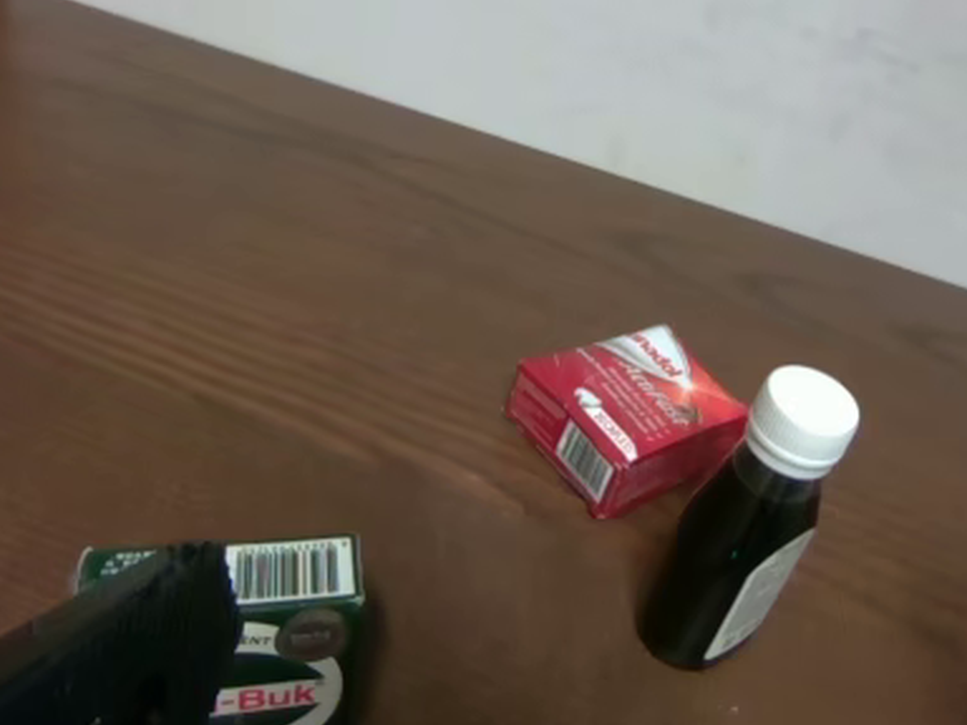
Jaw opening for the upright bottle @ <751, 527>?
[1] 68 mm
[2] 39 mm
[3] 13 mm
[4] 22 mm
2
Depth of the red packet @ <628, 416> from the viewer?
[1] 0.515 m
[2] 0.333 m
2
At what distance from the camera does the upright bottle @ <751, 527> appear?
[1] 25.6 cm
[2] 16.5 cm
1
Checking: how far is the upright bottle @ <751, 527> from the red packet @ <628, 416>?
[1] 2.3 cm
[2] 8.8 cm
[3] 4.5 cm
2
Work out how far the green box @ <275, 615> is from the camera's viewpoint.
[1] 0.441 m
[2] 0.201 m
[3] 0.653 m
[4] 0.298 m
2
